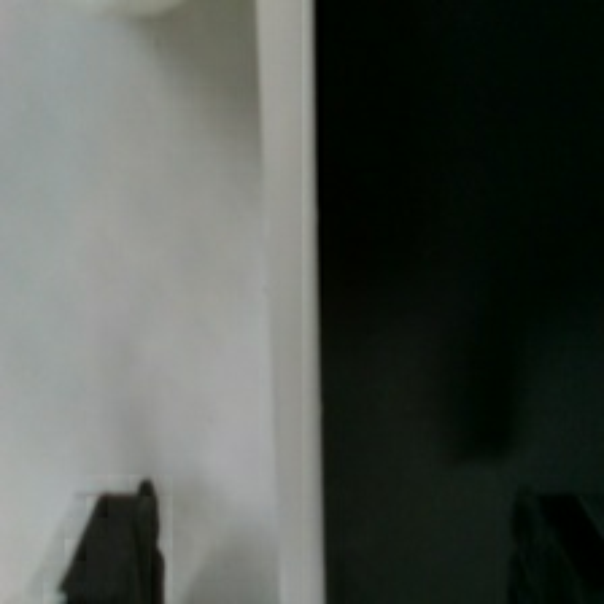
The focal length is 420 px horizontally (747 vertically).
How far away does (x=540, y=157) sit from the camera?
0.094 meters

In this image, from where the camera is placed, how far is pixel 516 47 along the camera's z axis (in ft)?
0.295

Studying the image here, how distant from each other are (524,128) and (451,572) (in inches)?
2.60

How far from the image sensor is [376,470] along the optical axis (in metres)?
0.108

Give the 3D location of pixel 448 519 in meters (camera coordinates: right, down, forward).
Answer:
(0.037, 0.032, 0.111)

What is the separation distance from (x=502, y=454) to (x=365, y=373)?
37mm

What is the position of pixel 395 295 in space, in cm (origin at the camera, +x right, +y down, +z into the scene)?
(2.1, 0.0, 10.0)

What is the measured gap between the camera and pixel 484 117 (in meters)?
0.092

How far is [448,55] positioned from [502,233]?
0.086 ft

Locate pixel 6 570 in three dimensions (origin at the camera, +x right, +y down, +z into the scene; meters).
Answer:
(-0.079, 0.041, 0.112)

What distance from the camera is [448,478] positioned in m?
0.109

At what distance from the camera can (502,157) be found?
0.308 feet

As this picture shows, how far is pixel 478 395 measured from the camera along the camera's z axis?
10.4 centimetres

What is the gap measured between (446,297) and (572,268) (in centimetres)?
2.9

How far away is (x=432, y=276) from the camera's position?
0.324 feet

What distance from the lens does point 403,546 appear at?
11.2cm

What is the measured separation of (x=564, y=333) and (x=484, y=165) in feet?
0.104

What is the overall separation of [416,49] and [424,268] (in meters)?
0.027
